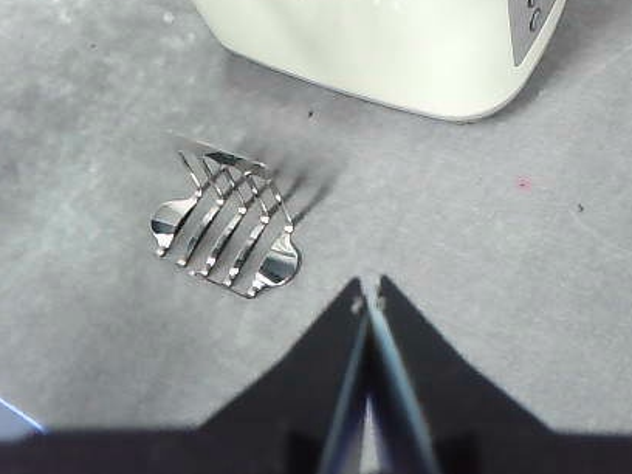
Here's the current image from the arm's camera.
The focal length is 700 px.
Prompt: In this wrist-cam shot, is the rack seen at (230, 217) right of the fingers? Write 1 for yes and 0 for no.
Response: 0

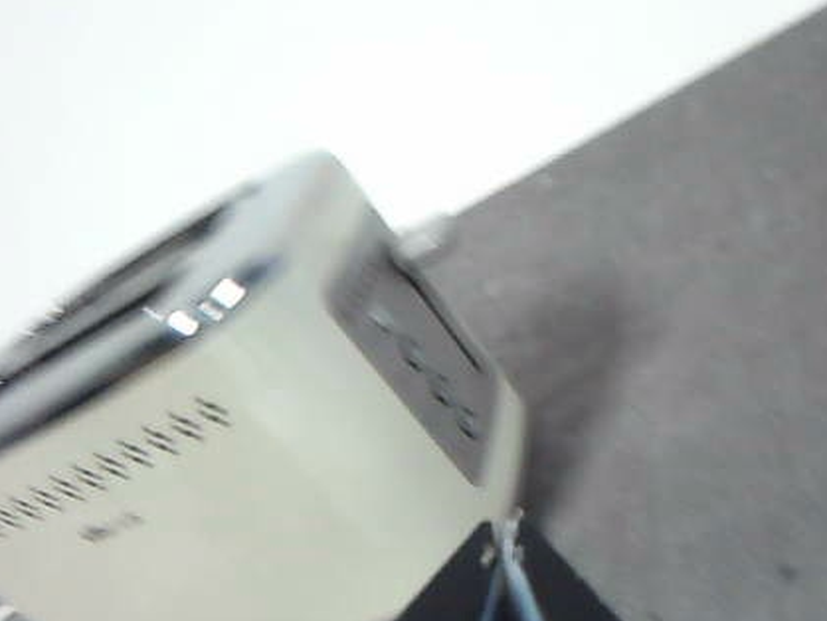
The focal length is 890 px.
Prompt: In this wrist-cam shot, is the toaster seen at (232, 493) right of the fingers? Write 1 for yes and 0 for no.
Response: 0

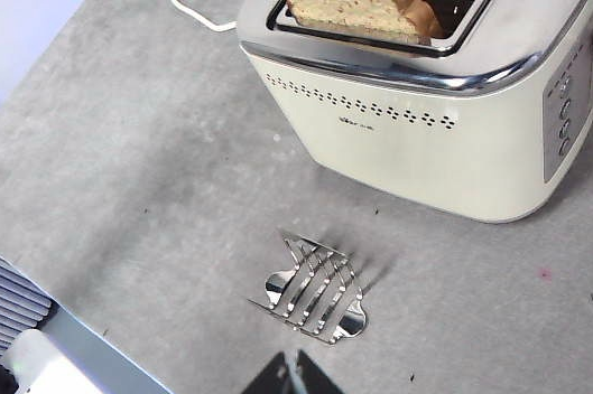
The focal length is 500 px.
Prompt: In this wrist-cam shot, is the toaster seen at (452, 113) right of the fingers? Write 1 for yes and 0 for no.
Response: 1

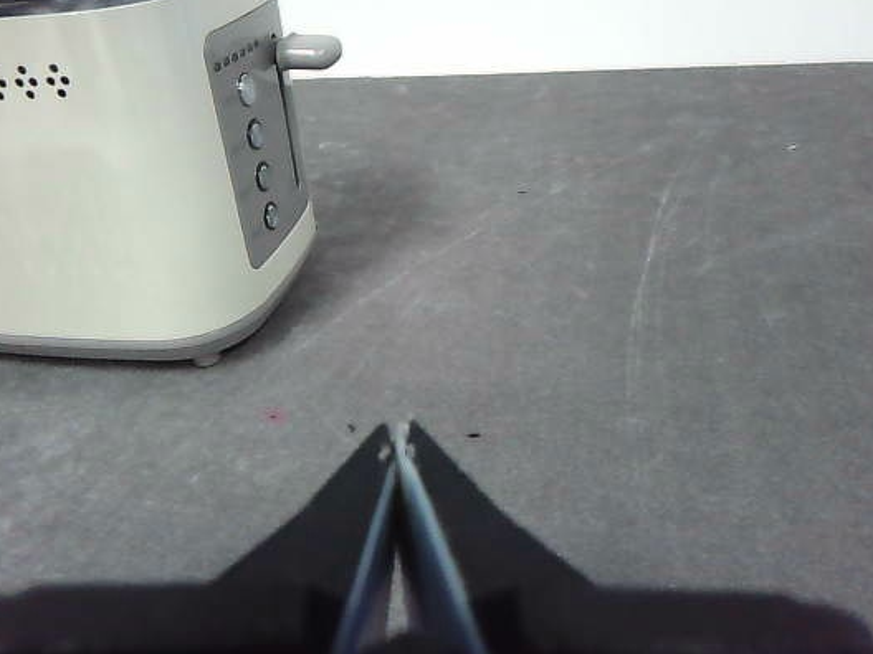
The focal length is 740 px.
Prompt: In this wrist-cam shot, is the toaster seen at (62, 151) right of the fingers? Write 1 for yes and 0 for no.
Response: 0

